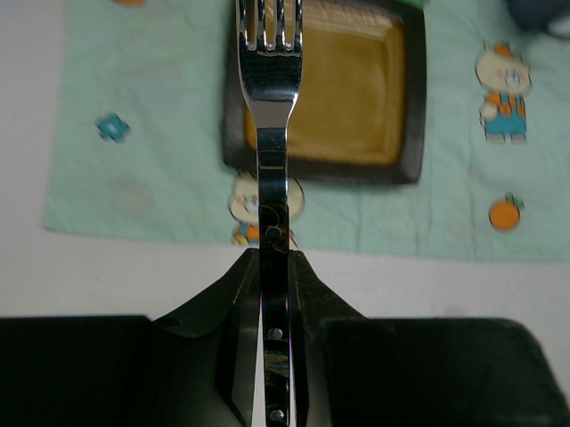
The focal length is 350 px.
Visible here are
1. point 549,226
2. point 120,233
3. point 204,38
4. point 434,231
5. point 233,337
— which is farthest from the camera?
point 549,226

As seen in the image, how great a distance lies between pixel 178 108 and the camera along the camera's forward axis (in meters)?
0.325

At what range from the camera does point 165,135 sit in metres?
0.321

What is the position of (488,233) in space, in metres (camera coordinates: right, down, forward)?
(0.216, 0.016, 0.371)

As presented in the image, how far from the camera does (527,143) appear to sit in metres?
0.387

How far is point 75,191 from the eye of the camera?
12.00 inches

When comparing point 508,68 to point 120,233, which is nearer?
point 120,233

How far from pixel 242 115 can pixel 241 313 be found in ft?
0.861

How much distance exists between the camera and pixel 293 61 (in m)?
0.131

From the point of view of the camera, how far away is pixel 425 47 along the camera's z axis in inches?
13.98

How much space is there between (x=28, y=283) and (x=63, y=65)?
0.195m

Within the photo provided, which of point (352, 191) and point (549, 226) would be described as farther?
point (549, 226)

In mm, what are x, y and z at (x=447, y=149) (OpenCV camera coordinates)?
(170, -74, 369)

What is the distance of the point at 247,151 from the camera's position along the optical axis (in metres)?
0.315

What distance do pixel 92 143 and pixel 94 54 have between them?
8.3 cm

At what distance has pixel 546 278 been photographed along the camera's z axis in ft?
1.251

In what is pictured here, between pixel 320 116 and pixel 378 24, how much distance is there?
0.382 ft
